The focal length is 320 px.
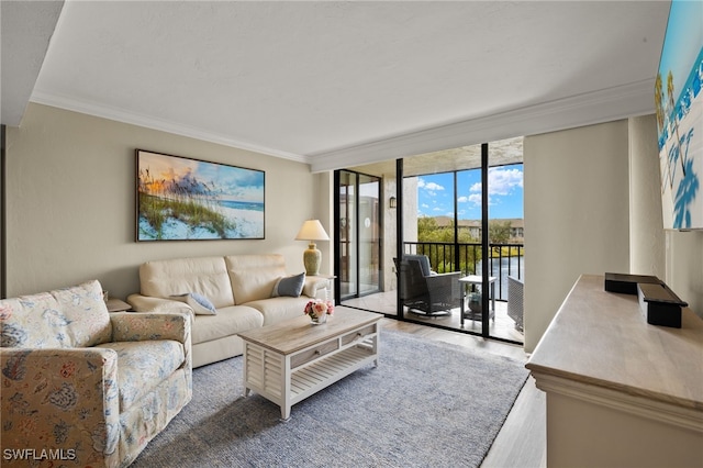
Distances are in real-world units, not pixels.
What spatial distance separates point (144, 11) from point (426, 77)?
5.99ft

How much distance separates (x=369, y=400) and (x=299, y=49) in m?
2.42

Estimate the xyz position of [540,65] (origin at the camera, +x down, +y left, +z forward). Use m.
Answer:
(-1.20, -1.34, 2.25)

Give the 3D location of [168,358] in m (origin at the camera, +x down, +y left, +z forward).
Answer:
(0.78, 1.15, 1.99)

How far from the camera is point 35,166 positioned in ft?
8.67

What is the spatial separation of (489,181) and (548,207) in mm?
722

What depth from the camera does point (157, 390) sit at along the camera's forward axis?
1.88 m

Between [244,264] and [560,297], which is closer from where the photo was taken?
[560,297]

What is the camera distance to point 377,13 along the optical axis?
170cm

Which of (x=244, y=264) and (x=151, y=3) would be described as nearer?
(x=151, y=3)

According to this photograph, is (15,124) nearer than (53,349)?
No

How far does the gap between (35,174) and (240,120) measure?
1.76 m

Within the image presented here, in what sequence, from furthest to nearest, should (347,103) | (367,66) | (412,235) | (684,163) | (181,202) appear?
(412,235), (181,202), (347,103), (367,66), (684,163)

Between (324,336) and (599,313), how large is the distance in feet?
5.39

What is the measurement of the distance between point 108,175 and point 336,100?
2299 mm

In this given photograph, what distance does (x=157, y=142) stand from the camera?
11.0 ft

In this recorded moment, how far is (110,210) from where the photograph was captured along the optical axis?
3.06 metres

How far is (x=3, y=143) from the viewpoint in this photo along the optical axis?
255 cm

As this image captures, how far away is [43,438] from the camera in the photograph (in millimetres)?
1446

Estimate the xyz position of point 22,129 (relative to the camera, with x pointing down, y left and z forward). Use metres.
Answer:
(-0.86, 2.69, 2.59)

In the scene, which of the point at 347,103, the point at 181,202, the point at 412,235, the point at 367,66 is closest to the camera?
the point at 367,66

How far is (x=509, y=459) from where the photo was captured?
1700 mm

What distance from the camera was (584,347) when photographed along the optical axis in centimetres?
80
